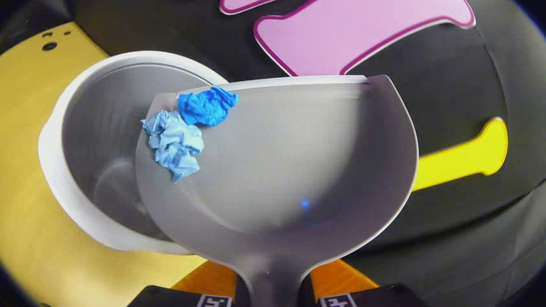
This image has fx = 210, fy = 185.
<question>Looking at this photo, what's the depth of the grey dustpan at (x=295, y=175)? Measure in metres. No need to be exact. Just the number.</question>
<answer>0.16</answer>
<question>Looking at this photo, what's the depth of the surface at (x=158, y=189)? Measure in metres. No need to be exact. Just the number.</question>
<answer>0.14</answer>
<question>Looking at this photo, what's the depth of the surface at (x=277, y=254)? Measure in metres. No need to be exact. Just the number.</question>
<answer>0.12</answer>
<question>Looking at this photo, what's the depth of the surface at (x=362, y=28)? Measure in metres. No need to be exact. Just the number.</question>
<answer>0.16</answer>
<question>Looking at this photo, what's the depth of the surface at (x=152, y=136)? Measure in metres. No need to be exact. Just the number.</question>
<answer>0.15</answer>
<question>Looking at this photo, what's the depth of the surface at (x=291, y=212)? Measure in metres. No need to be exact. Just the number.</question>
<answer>0.15</answer>
